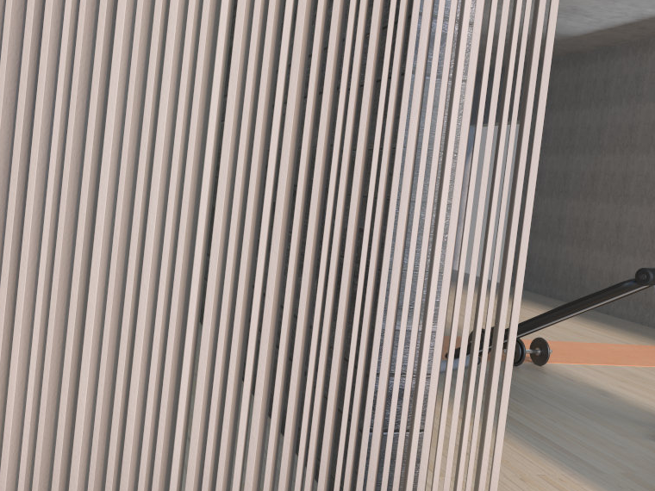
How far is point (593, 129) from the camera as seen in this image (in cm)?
803

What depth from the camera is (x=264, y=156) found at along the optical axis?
4.87ft

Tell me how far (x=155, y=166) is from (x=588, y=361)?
4245 mm

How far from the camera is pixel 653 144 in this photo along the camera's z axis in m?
7.14

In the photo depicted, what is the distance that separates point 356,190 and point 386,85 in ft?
0.72

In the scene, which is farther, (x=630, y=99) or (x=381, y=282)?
(x=630, y=99)

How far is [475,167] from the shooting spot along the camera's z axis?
5.21ft

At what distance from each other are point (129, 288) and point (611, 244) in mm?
7005

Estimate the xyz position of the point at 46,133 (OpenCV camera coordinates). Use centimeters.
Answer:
(-49, -20, 134)

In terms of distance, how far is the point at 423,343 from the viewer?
5.24ft

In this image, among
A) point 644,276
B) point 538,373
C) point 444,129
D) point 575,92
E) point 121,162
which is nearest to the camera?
point 121,162

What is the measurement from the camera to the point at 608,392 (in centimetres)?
418

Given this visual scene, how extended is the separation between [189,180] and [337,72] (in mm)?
369

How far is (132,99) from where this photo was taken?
137cm

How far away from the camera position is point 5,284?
134 centimetres

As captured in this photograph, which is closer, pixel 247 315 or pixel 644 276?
pixel 247 315

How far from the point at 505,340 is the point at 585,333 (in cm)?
242

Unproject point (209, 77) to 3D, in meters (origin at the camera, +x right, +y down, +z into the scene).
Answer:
(-0.22, -0.32, 1.44)

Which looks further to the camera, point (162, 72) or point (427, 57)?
point (427, 57)

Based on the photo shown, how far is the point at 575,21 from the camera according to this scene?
23.1 feet

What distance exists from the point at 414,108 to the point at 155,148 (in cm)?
52

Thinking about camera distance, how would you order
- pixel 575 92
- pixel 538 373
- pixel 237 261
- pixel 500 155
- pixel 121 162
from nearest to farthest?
pixel 121 162 < pixel 237 261 < pixel 500 155 < pixel 538 373 < pixel 575 92

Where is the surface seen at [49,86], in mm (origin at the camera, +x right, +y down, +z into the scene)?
(-480, -275, 1335)
